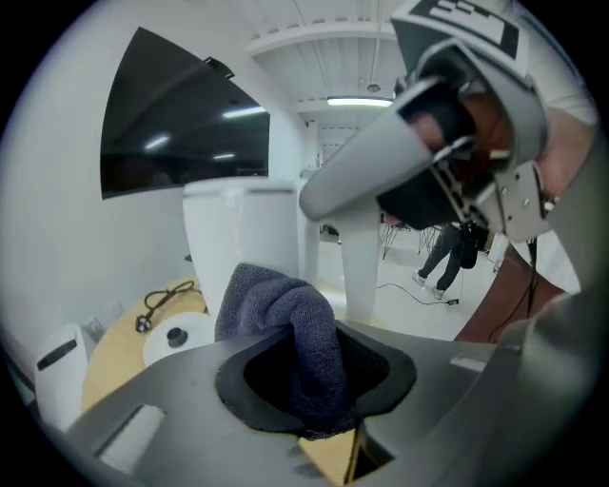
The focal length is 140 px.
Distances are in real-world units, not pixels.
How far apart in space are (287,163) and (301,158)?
2.586 feet

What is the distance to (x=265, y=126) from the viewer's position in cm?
100.9

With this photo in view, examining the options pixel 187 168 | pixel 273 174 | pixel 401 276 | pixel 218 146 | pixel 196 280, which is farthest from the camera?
pixel 273 174

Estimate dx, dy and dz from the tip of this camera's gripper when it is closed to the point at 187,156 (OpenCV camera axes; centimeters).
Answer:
(-56.0, -46.1, 37.0)

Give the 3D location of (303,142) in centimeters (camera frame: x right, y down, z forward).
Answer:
(-12.6, -240.0, 292.0)

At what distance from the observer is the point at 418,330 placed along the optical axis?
908 mm

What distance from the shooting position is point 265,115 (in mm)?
962

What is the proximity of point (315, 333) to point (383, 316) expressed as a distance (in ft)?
4.349

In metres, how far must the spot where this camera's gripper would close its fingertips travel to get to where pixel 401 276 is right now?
2.021

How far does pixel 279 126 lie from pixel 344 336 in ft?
8.674

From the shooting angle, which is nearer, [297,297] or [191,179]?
[297,297]

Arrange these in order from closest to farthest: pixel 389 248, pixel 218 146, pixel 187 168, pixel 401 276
pixel 187 168, pixel 218 146, pixel 401 276, pixel 389 248

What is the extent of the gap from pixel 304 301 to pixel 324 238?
114.72 inches

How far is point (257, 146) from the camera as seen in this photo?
3.241 feet

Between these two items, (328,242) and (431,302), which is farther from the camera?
(328,242)

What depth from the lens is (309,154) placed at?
3315 mm

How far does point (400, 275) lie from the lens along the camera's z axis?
170.8cm

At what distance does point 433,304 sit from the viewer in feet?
3.781

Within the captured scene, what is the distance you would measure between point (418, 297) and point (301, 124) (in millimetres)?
3795

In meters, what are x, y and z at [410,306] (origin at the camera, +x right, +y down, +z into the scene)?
(1.000, 0.606, 1.172)

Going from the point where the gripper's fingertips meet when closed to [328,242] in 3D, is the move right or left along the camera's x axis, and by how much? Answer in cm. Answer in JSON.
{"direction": "right", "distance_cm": 38.9}

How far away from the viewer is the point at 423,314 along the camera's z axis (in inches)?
41.61

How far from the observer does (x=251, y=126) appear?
2.780ft

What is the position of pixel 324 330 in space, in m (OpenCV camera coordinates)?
(0.010, 0.054, 0.083)

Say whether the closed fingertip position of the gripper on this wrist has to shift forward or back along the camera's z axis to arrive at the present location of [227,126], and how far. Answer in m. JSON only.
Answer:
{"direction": "forward", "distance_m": 0.535}

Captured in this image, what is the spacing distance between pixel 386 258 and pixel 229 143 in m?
2.450
